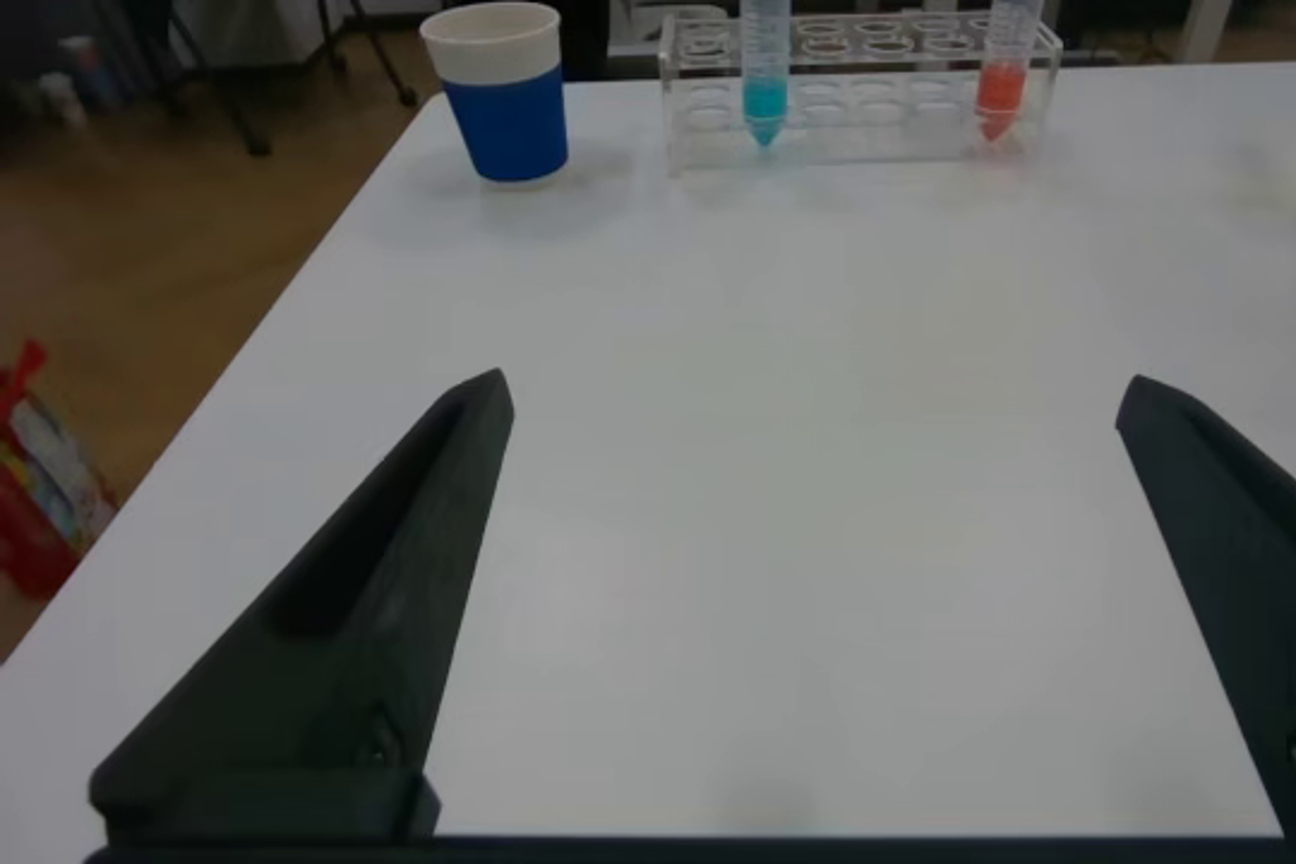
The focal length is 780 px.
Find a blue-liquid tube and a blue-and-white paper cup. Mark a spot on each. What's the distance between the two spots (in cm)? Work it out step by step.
Blue-liquid tube: pixel (764, 85), depth ≈ 46.7 cm
Blue-and-white paper cup: pixel (514, 145), depth ≈ 45.9 cm
Offset in the image plane ≈ 15.3 cm
Depth offset = 46.7 − 45.9 = 0.8 cm
Total distance = √(offset in the image plane² + depth offset²) = √(15.3² + 0.8²) = 15.3 cm
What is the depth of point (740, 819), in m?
0.213
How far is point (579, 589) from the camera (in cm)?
26.9
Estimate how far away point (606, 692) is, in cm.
24.1
